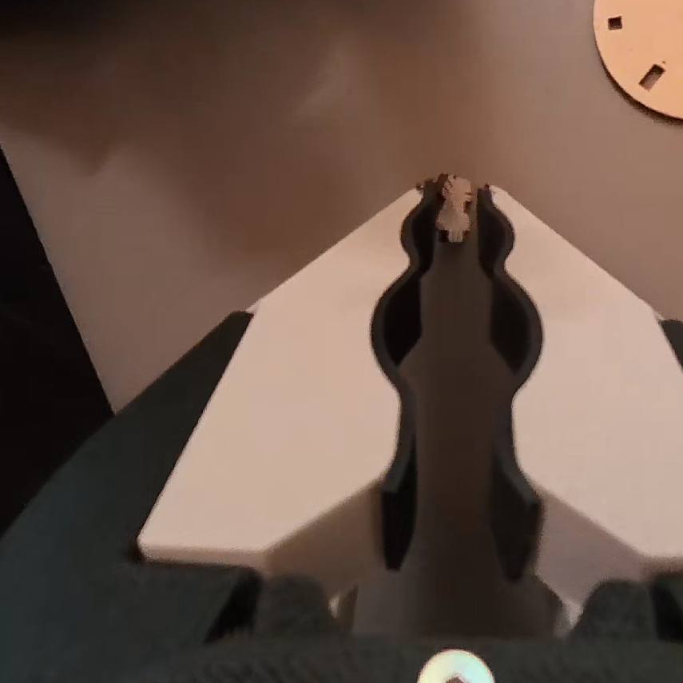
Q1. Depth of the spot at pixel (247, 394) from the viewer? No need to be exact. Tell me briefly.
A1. The camera is 9 centimetres from the spot at pixel (247, 394).

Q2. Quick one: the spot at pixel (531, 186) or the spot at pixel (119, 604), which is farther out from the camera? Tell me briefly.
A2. My answer is the spot at pixel (531, 186).

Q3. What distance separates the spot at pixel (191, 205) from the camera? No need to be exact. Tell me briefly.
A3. About 19 centimetres from the camera.

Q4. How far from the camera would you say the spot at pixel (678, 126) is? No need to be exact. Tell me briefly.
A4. Roughly 13 centimetres.

